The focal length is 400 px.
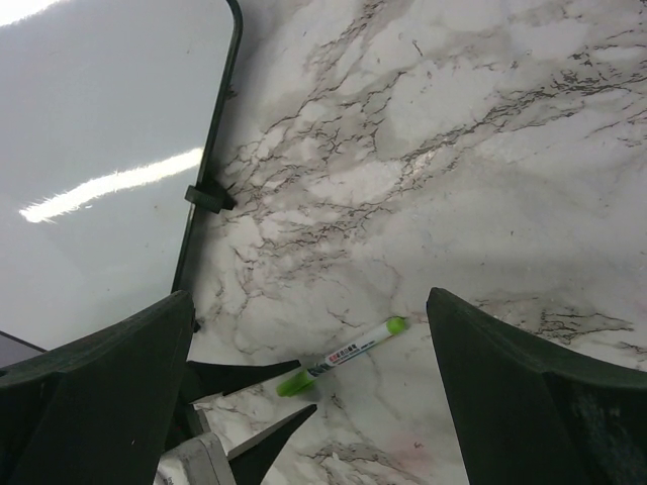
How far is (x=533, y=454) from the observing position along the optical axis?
0.078 metres

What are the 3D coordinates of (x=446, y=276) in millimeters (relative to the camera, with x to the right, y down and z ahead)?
(73, 19, 242)

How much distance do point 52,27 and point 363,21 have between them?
0.234 metres

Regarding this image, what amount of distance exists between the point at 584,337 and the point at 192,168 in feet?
0.958

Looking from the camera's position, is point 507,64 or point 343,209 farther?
point 343,209

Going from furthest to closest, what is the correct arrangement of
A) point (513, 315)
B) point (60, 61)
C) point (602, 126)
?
point (60, 61), point (513, 315), point (602, 126)

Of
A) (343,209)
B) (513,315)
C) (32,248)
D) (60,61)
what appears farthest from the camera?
(32,248)

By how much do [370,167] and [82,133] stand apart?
0.244 m

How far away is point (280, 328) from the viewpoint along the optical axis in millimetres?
339

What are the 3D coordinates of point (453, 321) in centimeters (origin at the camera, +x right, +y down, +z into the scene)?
(3.9, 2.4, 12.1)

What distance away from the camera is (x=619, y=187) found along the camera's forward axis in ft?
0.603

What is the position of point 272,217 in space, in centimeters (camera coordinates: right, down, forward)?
(-4.4, -2.2, 32.4)

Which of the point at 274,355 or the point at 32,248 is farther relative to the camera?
the point at 32,248

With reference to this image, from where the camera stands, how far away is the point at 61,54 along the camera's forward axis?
11.84 inches

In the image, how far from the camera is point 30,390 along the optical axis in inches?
2.61

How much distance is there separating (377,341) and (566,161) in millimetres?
158

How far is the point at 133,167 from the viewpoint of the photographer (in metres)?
0.332

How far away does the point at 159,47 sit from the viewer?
11.32 inches

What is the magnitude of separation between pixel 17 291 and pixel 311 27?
40.3 cm

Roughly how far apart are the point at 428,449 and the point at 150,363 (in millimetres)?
225

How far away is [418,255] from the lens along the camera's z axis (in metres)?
0.251

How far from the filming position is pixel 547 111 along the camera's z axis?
19.6 cm
